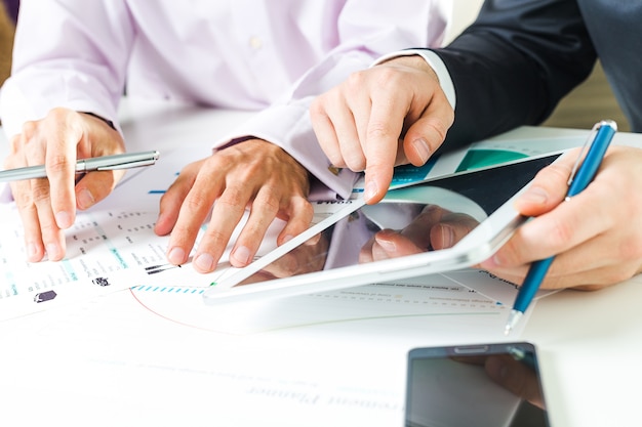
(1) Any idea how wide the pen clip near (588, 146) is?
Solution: 4 millimetres
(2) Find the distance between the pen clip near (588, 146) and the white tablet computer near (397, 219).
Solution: 121 millimetres
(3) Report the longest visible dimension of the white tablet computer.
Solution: 222 millimetres
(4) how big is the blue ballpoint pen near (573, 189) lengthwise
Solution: 133 millimetres
